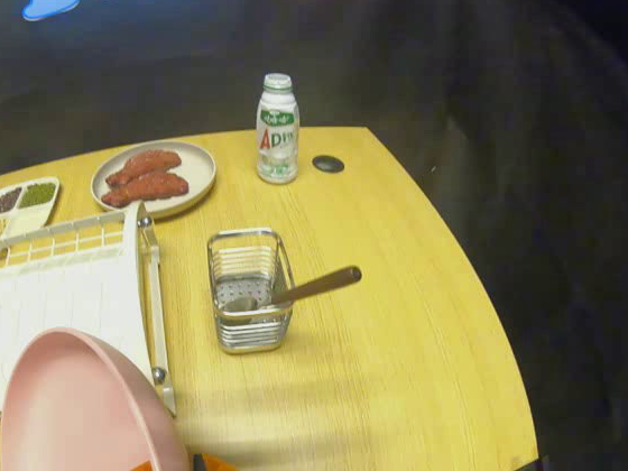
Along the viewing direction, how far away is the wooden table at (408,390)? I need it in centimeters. 33.3 centimeters
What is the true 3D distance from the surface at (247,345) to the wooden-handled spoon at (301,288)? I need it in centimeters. 10.4 centimeters
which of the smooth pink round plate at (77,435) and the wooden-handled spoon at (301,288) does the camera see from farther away the wooden-handled spoon
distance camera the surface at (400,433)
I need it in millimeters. 296 millimeters
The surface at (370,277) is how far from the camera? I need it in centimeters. 44.7 centimeters
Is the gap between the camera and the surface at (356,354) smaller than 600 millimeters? yes
